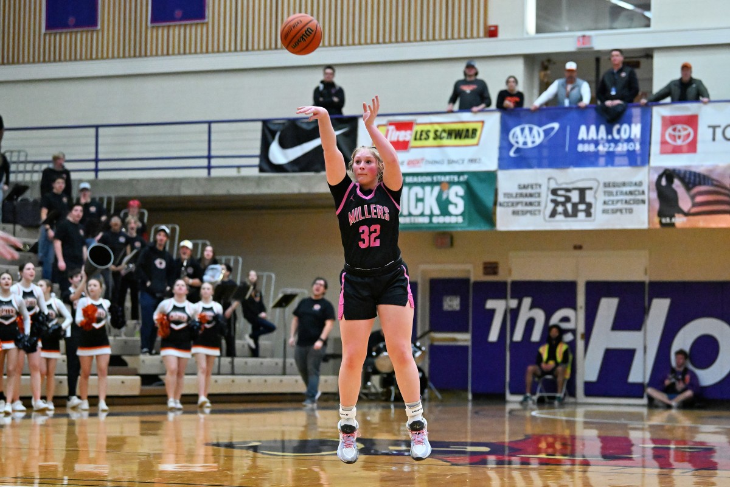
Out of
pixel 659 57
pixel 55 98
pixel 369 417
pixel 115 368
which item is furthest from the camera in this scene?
pixel 55 98

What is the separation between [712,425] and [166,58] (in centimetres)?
1516

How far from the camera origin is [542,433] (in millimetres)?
11453

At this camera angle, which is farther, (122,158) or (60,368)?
(122,158)

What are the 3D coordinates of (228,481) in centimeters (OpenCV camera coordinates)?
(-87, 151, 649)

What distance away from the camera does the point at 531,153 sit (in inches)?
723

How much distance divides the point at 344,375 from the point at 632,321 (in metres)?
15.1

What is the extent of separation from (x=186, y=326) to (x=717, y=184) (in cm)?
906

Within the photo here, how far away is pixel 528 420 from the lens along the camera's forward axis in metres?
14.0

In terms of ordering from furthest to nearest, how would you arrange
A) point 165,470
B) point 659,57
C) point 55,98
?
point 55,98
point 659,57
point 165,470

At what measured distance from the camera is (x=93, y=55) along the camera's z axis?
954 inches

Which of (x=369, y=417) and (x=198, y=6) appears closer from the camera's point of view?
(x=369, y=417)

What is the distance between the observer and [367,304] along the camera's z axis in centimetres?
667

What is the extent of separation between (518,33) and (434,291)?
225 inches

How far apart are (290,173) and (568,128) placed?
5.42m

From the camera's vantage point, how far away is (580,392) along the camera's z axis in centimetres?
2097

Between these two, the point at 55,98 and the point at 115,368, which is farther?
the point at 55,98

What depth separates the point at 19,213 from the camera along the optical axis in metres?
20.0

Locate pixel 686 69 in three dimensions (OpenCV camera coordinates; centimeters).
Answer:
(560, -304, 1781)

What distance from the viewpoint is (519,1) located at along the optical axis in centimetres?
2122

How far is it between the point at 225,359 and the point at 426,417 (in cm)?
586

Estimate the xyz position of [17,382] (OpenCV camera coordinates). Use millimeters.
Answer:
(-4517, 1809, 13305)

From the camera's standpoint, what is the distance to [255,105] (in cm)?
2297
